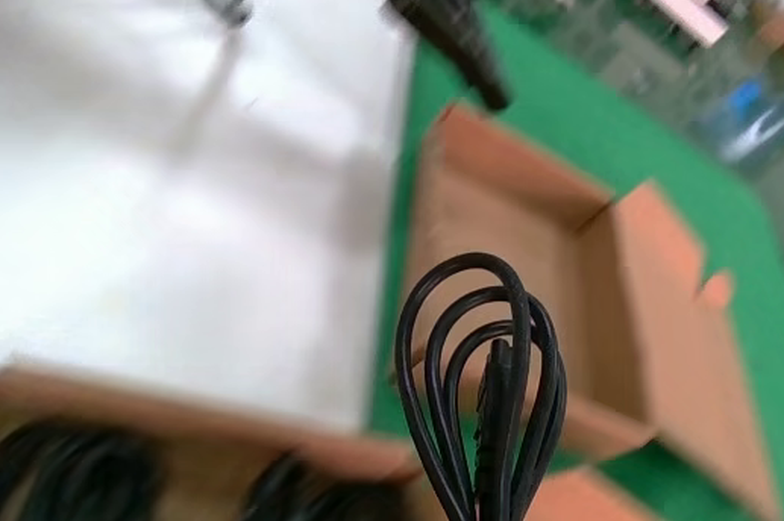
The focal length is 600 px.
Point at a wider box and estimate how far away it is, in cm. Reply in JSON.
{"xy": [654, 365], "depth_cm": 45.1}
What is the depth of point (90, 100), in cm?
36.9
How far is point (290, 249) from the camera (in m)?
0.394
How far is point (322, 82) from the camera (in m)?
0.505
